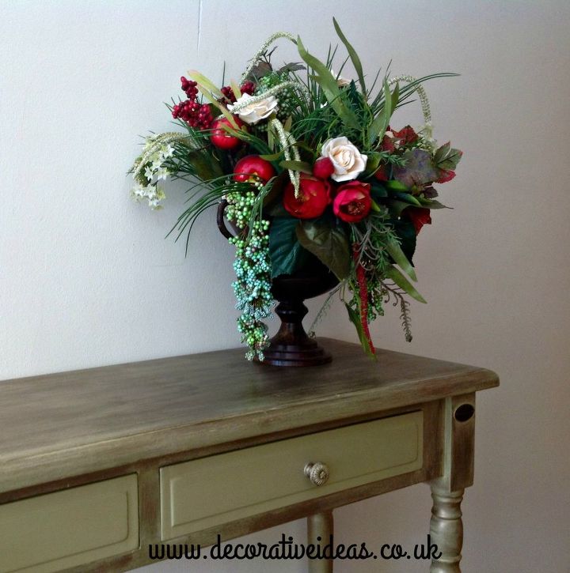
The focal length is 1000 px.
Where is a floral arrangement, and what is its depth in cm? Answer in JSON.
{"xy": [306, 179], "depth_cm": 147.5}
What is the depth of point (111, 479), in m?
1.273
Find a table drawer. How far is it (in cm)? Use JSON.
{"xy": [286, 473], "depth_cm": 141.6}
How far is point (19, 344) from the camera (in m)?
1.591
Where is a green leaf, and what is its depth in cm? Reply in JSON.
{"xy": [328, 87], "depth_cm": 151.6}
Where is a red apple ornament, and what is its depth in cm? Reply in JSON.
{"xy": [252, 170], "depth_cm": 150.8}
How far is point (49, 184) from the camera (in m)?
1.598
